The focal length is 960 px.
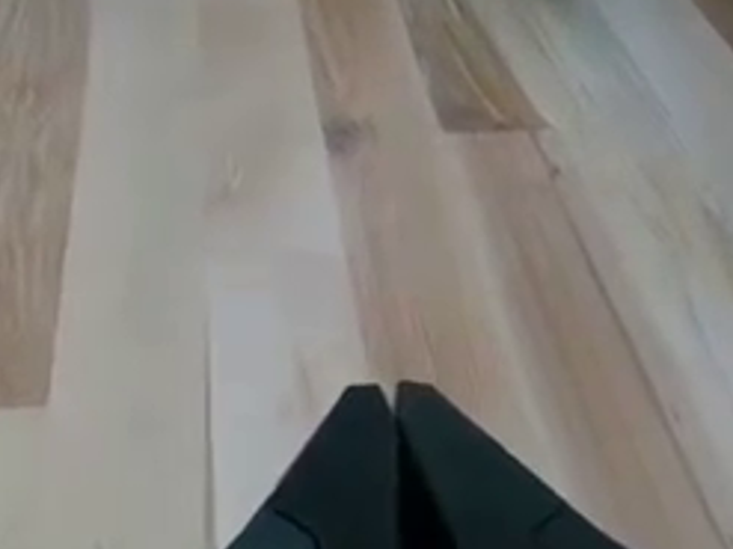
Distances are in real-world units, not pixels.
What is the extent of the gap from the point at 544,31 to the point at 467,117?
7.8 cm

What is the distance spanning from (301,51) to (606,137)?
126 mm

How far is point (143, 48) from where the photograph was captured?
39.0cm

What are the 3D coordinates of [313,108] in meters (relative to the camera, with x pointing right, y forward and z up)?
(-0.021, 0.366, 0.063)

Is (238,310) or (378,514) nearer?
(378,514)

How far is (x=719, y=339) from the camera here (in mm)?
292

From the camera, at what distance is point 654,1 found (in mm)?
441

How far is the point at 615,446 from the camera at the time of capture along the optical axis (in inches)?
10.25

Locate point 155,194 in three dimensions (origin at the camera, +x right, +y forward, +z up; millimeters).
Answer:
(-72, 323, 27)

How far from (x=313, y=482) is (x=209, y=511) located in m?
0.17

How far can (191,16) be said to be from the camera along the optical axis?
413 mm

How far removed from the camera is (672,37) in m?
0.42

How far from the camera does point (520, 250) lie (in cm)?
31.5

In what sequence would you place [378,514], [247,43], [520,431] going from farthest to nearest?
1. [247,43]
2. [520,431]
3. [378,514]

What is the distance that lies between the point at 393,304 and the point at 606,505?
0.278ft

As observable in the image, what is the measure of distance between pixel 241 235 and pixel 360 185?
0.05m

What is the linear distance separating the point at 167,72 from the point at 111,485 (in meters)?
0.19

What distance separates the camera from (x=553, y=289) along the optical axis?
0.991 ft

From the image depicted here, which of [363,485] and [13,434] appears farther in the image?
[13,434]

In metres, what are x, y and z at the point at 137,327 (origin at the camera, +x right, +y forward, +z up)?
(-0.067, 0.278, -0.016)

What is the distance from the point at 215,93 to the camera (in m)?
0.37

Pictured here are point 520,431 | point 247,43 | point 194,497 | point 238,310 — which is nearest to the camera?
point 194,497

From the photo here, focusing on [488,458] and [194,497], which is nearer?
[488,458]
